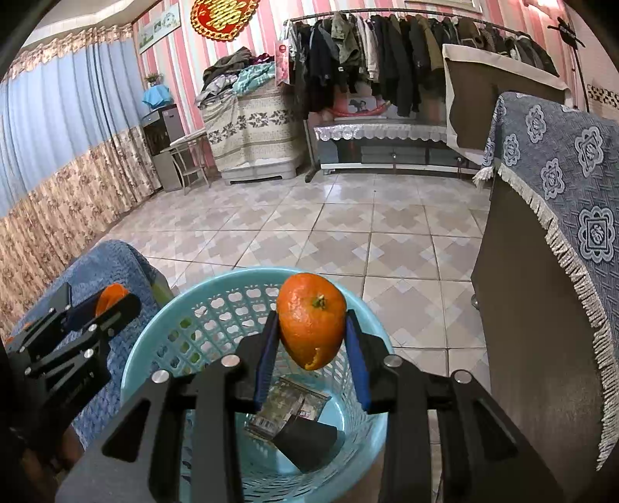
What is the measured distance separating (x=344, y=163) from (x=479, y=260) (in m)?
1.400

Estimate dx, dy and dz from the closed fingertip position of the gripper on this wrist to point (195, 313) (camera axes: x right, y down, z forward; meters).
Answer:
(-0.144, 0.038, 0.136)

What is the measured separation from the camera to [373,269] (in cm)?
95.5

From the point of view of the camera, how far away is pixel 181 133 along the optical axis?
225.6 cm

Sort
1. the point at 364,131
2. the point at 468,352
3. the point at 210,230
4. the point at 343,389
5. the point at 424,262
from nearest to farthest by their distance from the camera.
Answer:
the point at 343,389 → the point at 468,352 → the point at 424,262 → the point at 210,230 → the point at 364,131

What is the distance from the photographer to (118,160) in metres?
1.923

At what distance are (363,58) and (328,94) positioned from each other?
19.60 inches

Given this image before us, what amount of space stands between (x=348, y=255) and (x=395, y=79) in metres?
1.203

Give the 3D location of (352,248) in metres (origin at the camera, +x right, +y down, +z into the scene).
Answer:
(0.192, -0.025, 1.082)

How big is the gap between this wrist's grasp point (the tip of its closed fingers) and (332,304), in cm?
2.3

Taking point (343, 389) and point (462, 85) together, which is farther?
point (462, 85)

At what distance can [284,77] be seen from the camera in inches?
52.88

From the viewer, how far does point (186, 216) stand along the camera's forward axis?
1728 mm

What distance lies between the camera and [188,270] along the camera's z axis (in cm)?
115.2

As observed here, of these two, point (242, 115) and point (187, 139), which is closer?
point (242, 115)

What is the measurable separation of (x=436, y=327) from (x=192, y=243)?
1.375 meters

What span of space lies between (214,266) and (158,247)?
64.7 centimetres

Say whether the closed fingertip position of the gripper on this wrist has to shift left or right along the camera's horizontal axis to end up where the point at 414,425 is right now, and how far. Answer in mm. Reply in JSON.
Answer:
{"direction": "right", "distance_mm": 25}

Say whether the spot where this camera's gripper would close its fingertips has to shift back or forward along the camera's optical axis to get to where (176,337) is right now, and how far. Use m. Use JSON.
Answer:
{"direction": "forward", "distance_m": 0.106}

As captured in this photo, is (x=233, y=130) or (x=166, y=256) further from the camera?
(x=233, y=130)

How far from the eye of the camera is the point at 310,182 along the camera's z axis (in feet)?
5.952

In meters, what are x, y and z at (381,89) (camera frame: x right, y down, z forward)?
(0.474, -1.103, 1.265)

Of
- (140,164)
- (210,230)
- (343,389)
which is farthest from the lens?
(140,164)

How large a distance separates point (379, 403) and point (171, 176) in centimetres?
302.8

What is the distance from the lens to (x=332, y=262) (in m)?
1.028

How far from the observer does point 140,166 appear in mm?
2231

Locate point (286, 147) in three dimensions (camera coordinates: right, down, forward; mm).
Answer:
(-191, -849, 1773)
